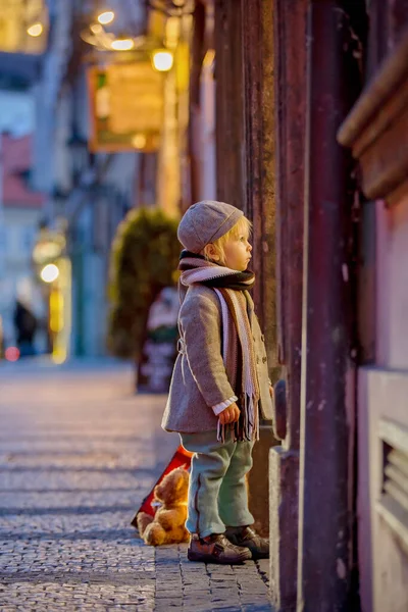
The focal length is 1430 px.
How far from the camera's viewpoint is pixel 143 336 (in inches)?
681

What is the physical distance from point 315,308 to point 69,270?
41.7 metres

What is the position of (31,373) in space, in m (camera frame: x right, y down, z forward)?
(-3.24, 1.27, 26.78)

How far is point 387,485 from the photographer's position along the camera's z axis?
364cm

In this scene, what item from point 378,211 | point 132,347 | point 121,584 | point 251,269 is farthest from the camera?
point 132,347

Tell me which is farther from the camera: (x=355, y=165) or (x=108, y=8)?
(x=108, y=8)

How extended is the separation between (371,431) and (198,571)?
1.60 m

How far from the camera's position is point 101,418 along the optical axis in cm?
1334

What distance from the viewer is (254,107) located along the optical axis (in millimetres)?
5852

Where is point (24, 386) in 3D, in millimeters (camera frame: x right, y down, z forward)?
(-2672, 1195, 21297)

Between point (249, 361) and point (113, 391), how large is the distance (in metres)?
13.5

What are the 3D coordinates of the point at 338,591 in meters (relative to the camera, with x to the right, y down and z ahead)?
(0.38, 0.80, 3.99)

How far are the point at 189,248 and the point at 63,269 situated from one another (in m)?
44.3

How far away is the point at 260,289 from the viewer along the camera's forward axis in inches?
229

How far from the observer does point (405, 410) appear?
3.37m

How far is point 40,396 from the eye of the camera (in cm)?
1792

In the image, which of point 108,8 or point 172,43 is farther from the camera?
point 108,8

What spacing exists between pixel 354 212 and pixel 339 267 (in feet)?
0.53

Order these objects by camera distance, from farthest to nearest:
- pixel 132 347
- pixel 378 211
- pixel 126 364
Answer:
pixel 126 364
pixel 132 347
pixel 378 211

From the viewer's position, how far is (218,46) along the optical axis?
8258 mm

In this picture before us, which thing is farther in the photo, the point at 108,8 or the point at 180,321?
the point at 108,8

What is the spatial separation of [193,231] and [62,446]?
17.9ft

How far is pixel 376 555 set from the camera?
3750 mm
